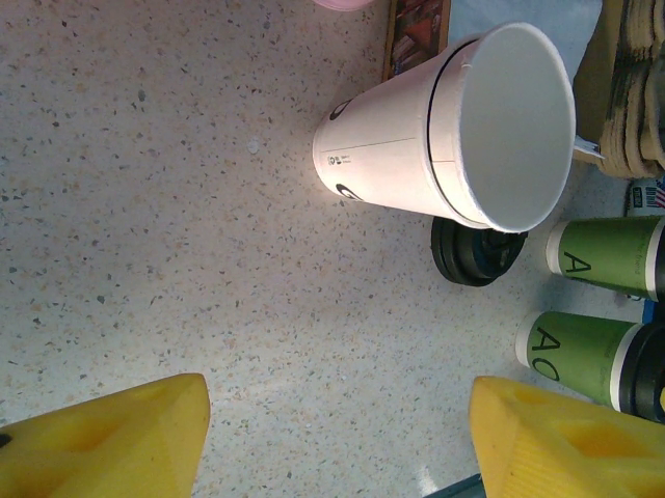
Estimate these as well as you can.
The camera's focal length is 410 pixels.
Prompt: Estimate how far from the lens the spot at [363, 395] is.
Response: 0.310 m

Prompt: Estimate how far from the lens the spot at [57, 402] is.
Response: 0.198 m

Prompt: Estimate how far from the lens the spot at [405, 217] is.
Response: 0.314 m

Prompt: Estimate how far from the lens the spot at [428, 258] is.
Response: 0.334 m

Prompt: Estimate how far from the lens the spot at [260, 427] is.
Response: 0.263 m

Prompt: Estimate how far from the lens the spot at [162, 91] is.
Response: 0.209 m

